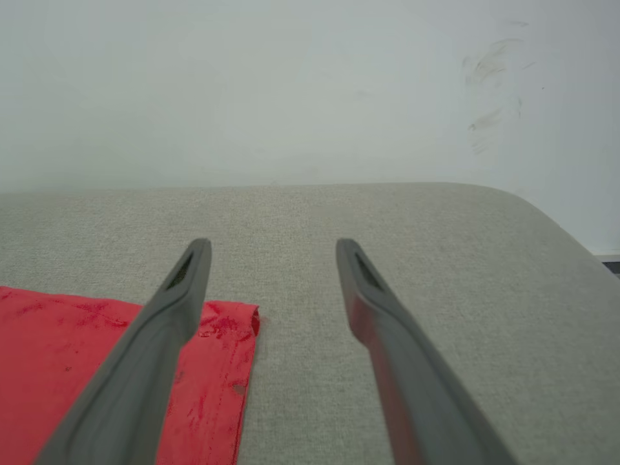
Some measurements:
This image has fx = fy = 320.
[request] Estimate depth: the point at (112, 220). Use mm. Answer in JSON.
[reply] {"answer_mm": 322}
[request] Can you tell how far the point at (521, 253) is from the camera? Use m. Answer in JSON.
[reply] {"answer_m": 0.315}
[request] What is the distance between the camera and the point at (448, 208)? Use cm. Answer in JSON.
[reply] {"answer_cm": 37.5}
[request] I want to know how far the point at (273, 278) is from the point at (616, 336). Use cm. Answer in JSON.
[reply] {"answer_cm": 25.7}
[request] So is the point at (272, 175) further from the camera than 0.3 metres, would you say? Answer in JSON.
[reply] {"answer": true}
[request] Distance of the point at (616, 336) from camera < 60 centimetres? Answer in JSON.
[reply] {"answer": true}
